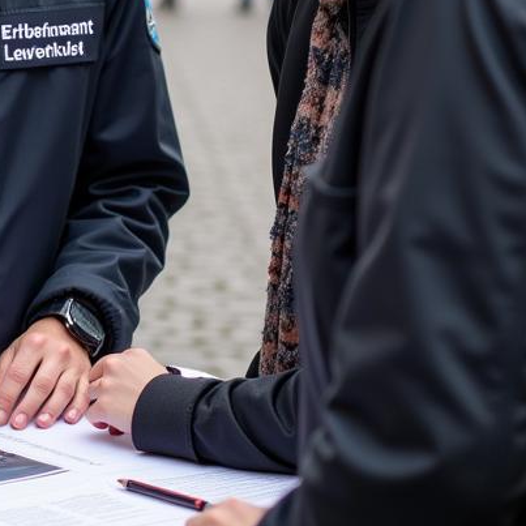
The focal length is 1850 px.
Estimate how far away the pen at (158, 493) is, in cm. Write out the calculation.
Edges: (119, 481), (206, 507)
Real span across the view ≈ 11.1 cm
Apparent span = √((206 − 119)² + (507 − 481)²) = 91 px
Depth = focal length × real span ÷ apparent span = 1850 × 11.1 ÷ 91 = 225.7 cm
